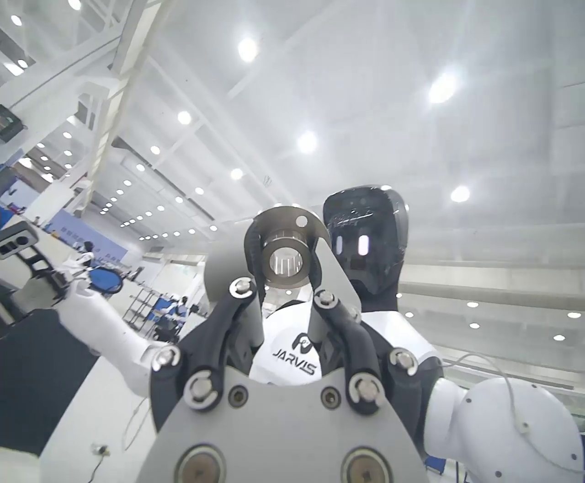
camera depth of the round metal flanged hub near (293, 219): 13 centimetres
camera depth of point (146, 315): 559 centimetres
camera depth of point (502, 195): 412 centimetres
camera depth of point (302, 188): 572 centimetres
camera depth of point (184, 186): 701 centimetres
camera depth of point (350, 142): 451 centimetres
